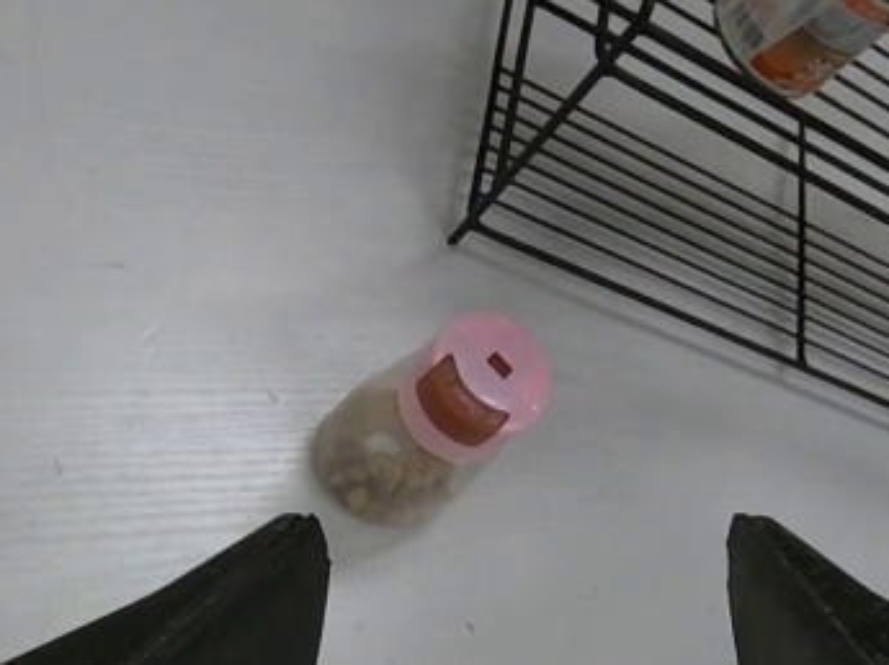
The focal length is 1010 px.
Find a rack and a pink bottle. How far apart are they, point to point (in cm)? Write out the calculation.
Rack: pixel (861, 256), depth ~ 66.1 cm
Pink bottle: pixel (416, 429), depth ~ 36.1 cm
Gap in the image plane ~ 27.3 cm
Depth gap = 66.1 - 36.1 = 30.0 cm
Distance = sqrt(gap in the image plane**2 + depth gap**2) = sqrt(27.3**2 + 30.0**2) = 40.6 cm
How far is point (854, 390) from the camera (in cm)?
60.6
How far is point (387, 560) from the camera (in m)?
0.424
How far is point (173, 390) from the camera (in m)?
0.401
